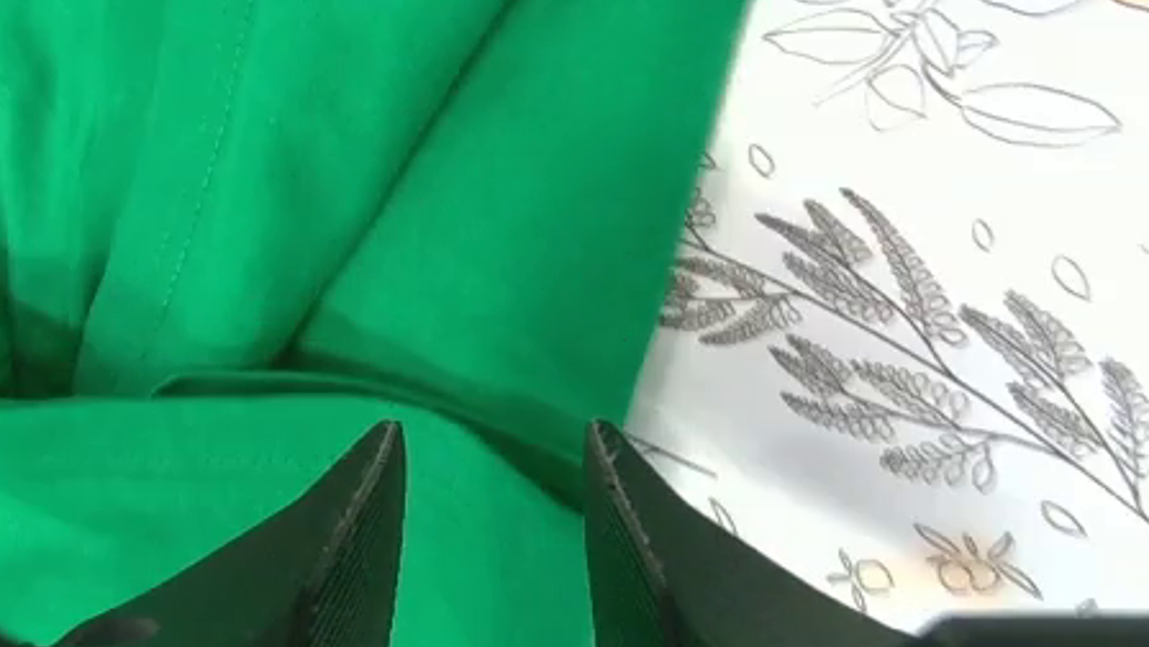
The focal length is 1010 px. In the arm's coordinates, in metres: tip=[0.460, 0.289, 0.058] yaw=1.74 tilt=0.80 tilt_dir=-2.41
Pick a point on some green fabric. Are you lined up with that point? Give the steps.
Green fabric: at (321, 19)
Going straight down, the gripper lands at: (589, 381)
Error right in the image: about -0.041 m
Error up in the image: about 0.063 m
Image right, in the arm's axes = (cos(yaw), sin(yaw)) = (cos(1.74), sin(1.74)) = (-0.168, 0.986)
Image up, in the arm's axes = (-sin(yaw), cos(yaw)) = (-0.986, -0.168)
Move = error right * image right + error up * image up = -0.041 * (-0.168, 0.986) + 0.063 * (-0.986, -0.168) = (-0.055, -0.051) m
Goal = tip + move = (0.460, 0.289) + (-0.055, -0.051) = (0.405, 0.238) m
Distance to move = sqrt((-0.055)^2 + (-0.051)^2) = 0.075 m
Lined up (within 0.02 m)? 0.075 >= 0.02, so no
